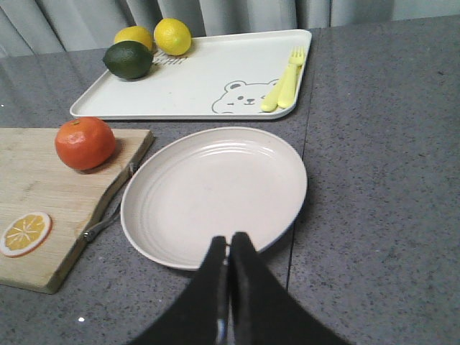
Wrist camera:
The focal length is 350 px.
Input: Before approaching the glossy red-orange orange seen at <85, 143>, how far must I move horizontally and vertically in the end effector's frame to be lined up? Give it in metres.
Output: Go 0.177 m to the left and 0.057 m down.
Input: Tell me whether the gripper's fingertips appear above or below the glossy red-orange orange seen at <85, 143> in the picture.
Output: The gripper's fingertips appear below the glossy red-orange orange seen at <85, 143> in the picture.
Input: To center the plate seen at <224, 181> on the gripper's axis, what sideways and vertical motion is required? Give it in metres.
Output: To line the gripper up with the plate seen at <224, 181> in its own frame, it should move 0.006 m to the left and 0.088 m down.
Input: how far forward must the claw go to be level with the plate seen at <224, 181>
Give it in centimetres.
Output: The plate seen at <224, 181>: 27.2 cm.
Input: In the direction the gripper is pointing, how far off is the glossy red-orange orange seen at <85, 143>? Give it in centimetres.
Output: Around 32.0 cm to go.
